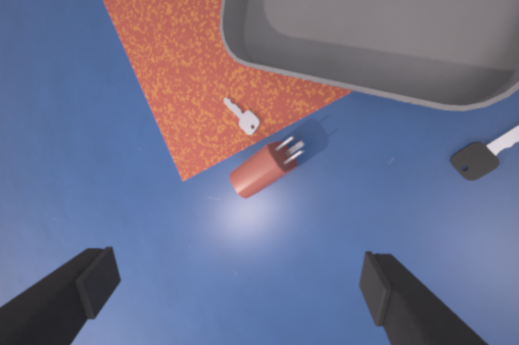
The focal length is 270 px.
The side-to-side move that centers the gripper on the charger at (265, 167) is 0.3 inches right.
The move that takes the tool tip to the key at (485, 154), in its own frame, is 5.8 inches right, 0.6 inches up and 3.5 inches forward.
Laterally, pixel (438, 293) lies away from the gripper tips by 5.6 inches right.
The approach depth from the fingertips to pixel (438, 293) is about 3.2 inches.
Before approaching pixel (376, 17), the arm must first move 3.3 inches right and 3.8 inches up.
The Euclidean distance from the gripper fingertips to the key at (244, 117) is 6.9 inches.
